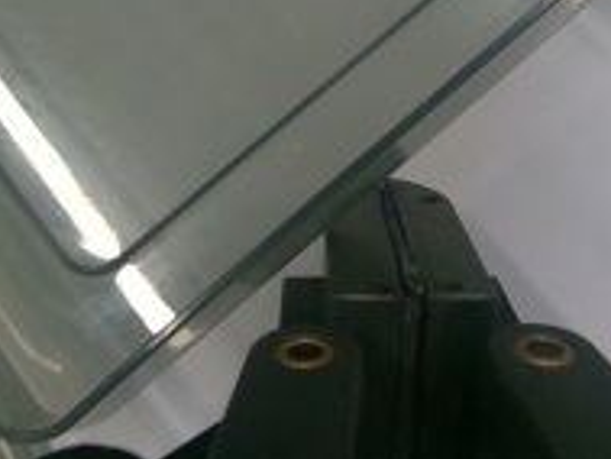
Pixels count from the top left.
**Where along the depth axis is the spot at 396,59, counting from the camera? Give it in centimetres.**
12.2 cm

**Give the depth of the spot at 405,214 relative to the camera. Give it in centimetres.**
9.5 cm

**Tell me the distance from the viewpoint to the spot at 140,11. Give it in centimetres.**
12.6 cm

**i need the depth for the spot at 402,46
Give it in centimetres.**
12.3 cm

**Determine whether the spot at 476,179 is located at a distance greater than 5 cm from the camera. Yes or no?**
yes

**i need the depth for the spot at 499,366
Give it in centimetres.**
6.9 cm

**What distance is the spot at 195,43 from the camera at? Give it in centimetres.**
12.4 cm

